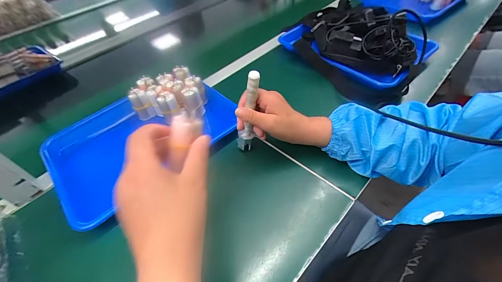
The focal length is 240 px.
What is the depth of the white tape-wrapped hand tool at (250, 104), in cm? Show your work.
Edges: (254, 69), (245, 150)
Actual span across the line of sight: about 13.4 cm
Apparent span = sqrt((254 - 245)^2 + (150 - 69)^2) = 81 px
Depth = focal length * actual span / apparent span = 240 * 13.4 / 81 = 39.7 cm
